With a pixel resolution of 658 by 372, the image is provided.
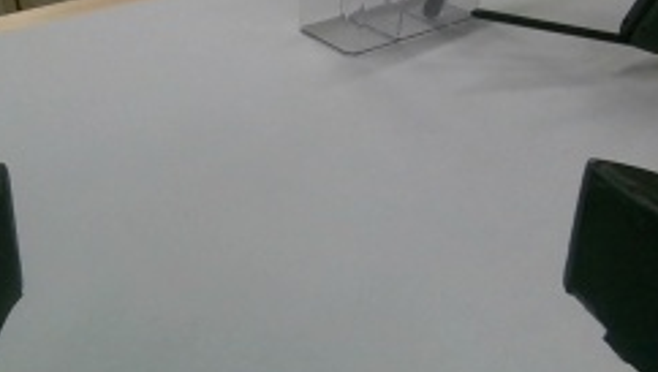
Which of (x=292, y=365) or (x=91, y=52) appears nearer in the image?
(x=292, y=365)

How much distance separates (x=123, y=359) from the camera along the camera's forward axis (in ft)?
0.636

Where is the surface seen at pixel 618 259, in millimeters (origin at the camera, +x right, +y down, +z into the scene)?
(40, 10, 91)

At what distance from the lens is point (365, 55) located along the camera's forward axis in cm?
39.1

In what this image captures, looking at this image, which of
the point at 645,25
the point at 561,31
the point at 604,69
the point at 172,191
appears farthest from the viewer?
the point at 561,31

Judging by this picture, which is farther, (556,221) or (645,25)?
(645,25)

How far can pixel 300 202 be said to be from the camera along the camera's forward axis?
26.7 cm

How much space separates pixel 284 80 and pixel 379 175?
0.105m

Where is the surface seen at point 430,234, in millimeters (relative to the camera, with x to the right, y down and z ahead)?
(41, 20, 256)

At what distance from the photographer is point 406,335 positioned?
214mm

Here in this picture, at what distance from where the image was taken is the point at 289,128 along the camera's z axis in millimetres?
315

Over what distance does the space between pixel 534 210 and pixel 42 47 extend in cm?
31.9

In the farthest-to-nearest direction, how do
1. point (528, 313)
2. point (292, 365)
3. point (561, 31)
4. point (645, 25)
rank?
1. point (561, 31)
2. point (645, 25)
3. point (528, 313)
4. point (292, 365)

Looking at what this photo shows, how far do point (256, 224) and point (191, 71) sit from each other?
148 millimetres

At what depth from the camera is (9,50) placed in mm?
370

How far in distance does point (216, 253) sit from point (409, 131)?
5.22 inches

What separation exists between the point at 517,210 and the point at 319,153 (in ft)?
0.307

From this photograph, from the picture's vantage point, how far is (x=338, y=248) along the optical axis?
246 mm

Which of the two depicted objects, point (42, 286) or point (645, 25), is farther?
point (645, 25)

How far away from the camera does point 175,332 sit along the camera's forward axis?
8.05 inches

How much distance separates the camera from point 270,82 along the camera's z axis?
0.355 metres

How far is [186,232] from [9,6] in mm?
1406

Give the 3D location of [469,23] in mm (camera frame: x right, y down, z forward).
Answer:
(100, -120, 444)
